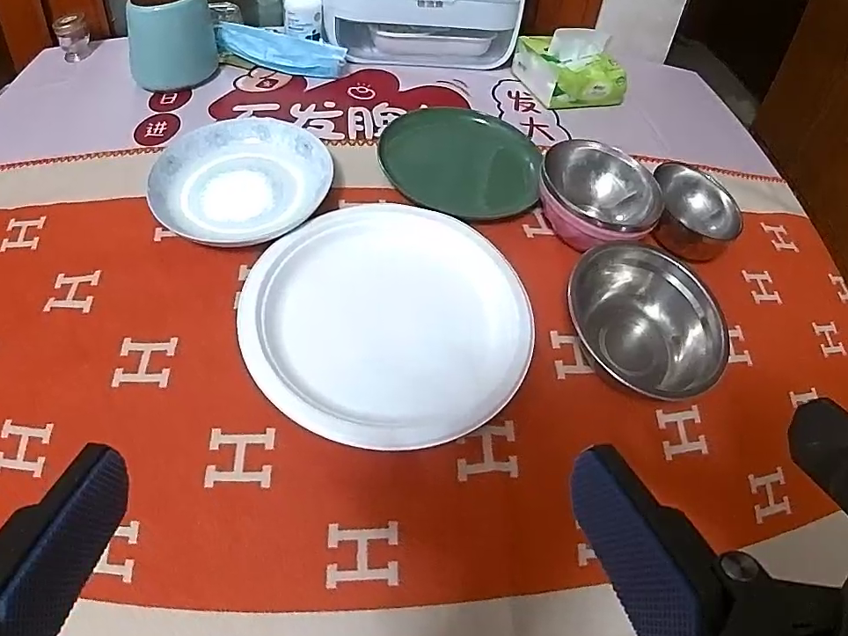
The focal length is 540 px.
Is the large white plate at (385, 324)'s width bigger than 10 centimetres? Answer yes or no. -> yes
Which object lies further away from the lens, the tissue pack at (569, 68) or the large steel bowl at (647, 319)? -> The tissue pack, it's more distant.
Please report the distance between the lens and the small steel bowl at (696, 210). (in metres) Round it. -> 0.48 metres, roughly.
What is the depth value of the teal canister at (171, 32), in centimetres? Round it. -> Depth: 57 centimetres.
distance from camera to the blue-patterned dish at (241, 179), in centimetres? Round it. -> About 52 centimetres.
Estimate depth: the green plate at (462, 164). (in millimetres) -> I'd estimate 544 millimetres.
